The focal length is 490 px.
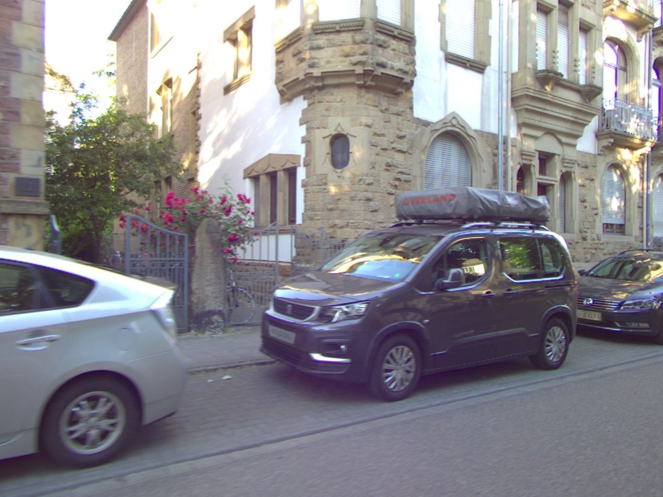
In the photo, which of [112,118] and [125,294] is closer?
[125,294]

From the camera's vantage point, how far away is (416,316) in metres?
5.27

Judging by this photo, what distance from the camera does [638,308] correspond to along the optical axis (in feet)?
28.7

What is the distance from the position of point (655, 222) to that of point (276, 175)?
47.4ft

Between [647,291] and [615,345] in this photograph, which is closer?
[615,345]

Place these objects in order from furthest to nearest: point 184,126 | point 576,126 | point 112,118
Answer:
point 184,126 > point 576,126 > point 112,118

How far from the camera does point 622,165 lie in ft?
53.9

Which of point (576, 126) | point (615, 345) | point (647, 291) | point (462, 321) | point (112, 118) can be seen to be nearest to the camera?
point (462, 321)

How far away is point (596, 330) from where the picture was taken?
9.51 meters

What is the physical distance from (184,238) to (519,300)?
5.61 m

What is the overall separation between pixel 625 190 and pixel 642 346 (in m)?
10.2

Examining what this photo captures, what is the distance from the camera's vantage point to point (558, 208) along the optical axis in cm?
1476

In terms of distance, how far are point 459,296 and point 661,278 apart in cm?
562

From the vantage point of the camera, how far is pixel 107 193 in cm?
1417

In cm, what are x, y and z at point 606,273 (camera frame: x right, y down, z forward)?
(508, 44, 985)

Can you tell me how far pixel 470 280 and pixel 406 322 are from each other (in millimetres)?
1061

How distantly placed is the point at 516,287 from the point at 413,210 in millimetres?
1545

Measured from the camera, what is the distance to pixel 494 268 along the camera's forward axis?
6.22 m

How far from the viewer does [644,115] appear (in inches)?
678

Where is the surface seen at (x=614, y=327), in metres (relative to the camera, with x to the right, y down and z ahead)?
(4.68, 1.26, 8.86)

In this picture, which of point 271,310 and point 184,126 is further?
point 184,126

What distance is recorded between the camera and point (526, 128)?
43.3 feet

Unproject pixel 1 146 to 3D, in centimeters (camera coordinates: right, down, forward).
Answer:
(-430, -128, 600)
